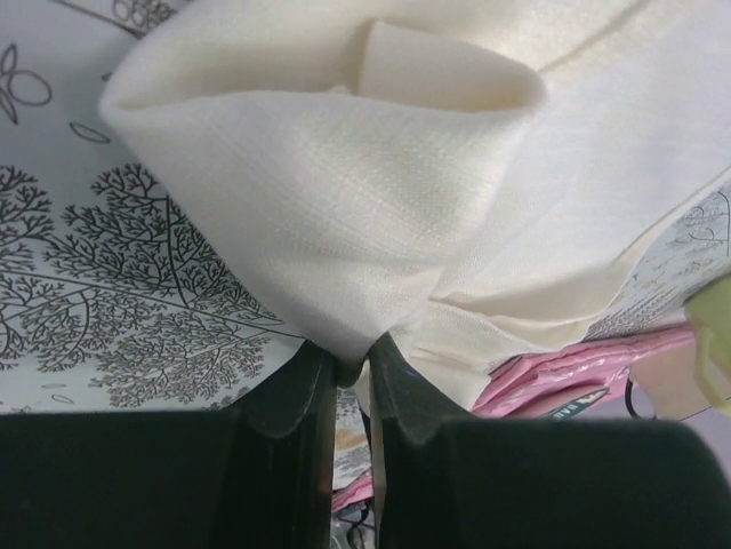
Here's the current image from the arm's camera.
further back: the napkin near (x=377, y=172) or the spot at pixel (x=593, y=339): spot at pixel (x=593, y=339)
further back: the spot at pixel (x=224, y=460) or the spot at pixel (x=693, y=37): spot at pixel (x=693, y=37)
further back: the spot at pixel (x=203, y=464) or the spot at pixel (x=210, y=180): spot at pixel (x=210, y=180)
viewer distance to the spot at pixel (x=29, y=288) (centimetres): 10.0
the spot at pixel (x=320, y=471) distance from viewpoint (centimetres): 8.3
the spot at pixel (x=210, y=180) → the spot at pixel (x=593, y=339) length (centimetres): 38.5
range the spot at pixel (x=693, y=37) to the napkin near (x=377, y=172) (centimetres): 10.1
